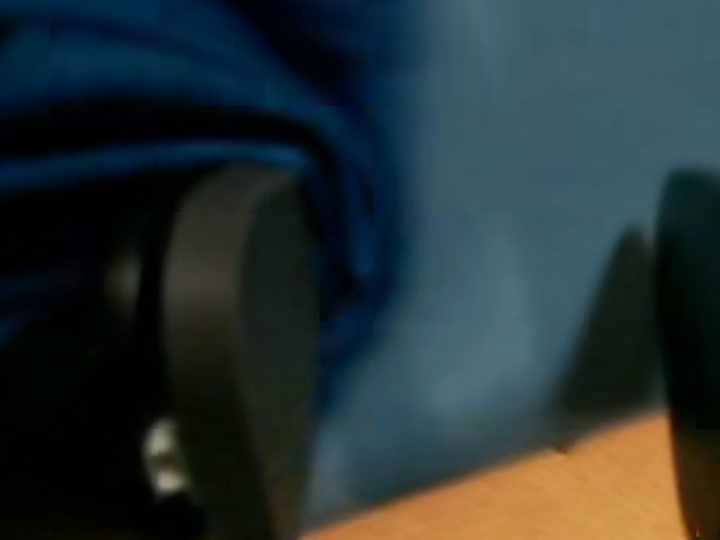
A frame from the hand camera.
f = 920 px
From the camera, how far is point column 473, row 147? Use cm. -> 12.0 cm.
Find the distance between point column 32, row 36 and point column 473, row 147. Use cm. -> 5.3 cm.
How far is point column 594, row 110 from where the picture was taken? Use cm. -> 12.0 cm.
Point column 619, row 369 vs point column 300, row 192: is the first one farther from the camera? -> Yep.
So how far away from us is point column 418, row 199 in this picture? Use cm. -> 11.9 cm.
I'd like the distance from the camera to point column 32, row 36. Use cm. -> 11.0 cm.
At what distance from the camera does point column 640, row 150 appear? Use cm. -> 12.0 cm.
